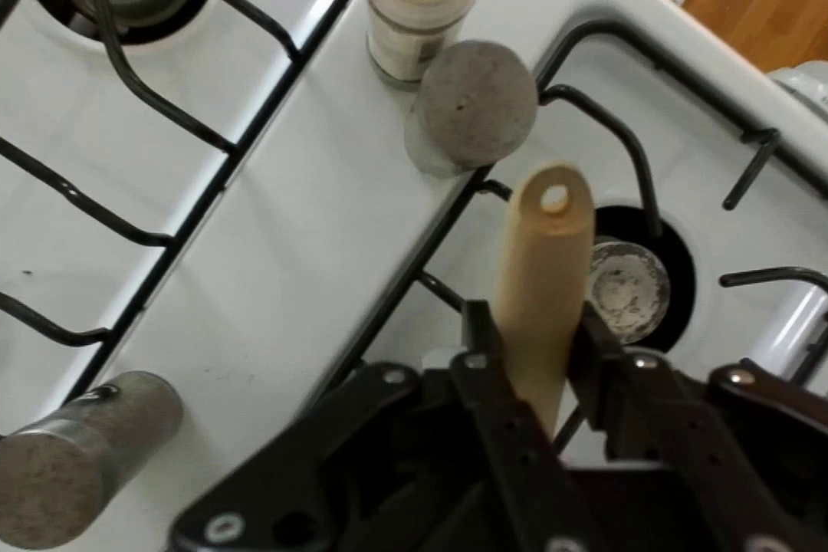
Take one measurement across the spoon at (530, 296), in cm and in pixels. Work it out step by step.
Real span ≈ 2.3 cm
Opposite edges: (496, 291), (583, 305)
Span in the image = sqrt((583 - 496)^2 + (305 - 291)^2) = 88 px
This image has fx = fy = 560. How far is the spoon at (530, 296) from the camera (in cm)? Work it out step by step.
Depth = focal length * real span / span in the image = 560 * 2.3 / 88 = 14.6 cm
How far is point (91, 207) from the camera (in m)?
0.255
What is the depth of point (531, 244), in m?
0.133
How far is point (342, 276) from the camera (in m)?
0.295
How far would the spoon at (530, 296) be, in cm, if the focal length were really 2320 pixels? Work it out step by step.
Depth = focal length * real span / span in the image = 2320 * 2.3 / 88 = 60.6 cm
